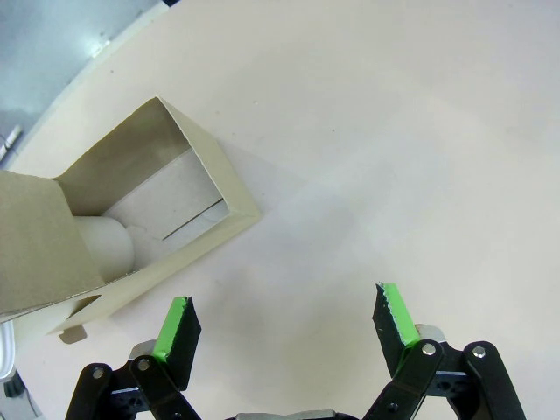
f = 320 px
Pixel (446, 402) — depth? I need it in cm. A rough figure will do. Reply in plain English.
The camera sees pixel (446, 402) at a depth of 21 cm.
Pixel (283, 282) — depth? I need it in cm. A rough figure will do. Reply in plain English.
The camera sees pixel (283, 282) at a depth of 24 cm.
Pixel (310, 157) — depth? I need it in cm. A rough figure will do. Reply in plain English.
The camera sees pixel (310, 157) at a depth of 24 cm.
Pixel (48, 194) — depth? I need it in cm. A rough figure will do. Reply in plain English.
The camera sees pixel (48, 194) at a depth of 16 cm.
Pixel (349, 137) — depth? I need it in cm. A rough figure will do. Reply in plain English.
The camera sees pixel (349, 137) at a depth of 24 cm.
